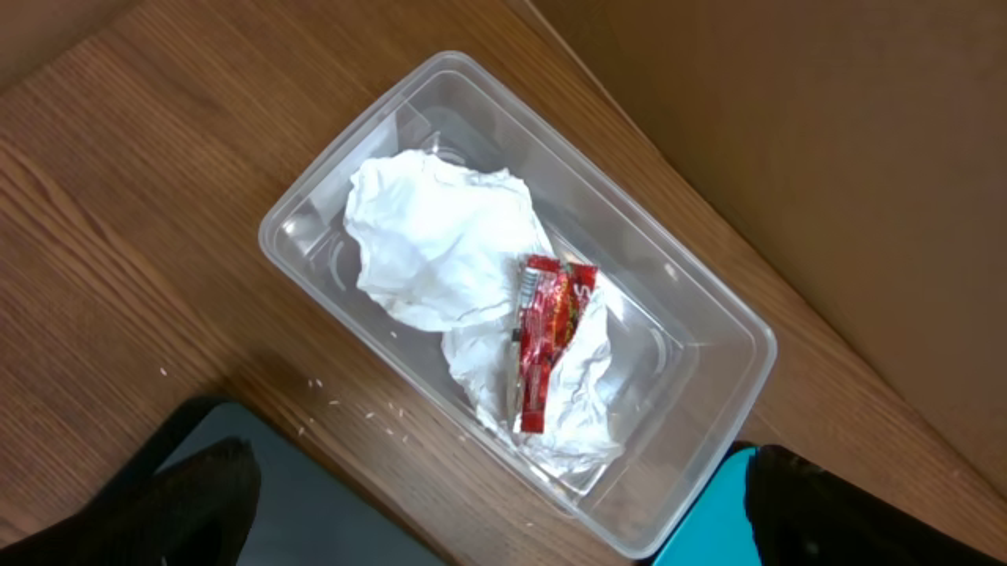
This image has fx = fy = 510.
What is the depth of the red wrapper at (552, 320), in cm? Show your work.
Physical size ≈ 13.4 cm
Endpoints: (538, 433), (561, 260)
Apparent size = sqrt((561 - 538)^2 + (433 - 260)^2) = 175 px
Distance from the camera = focal length * physical size / apparent size = 510 * 13.4 / 175 = 39.1 cm
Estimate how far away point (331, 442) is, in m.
0.384
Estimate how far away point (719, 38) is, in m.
0.374
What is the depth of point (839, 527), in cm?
7.0
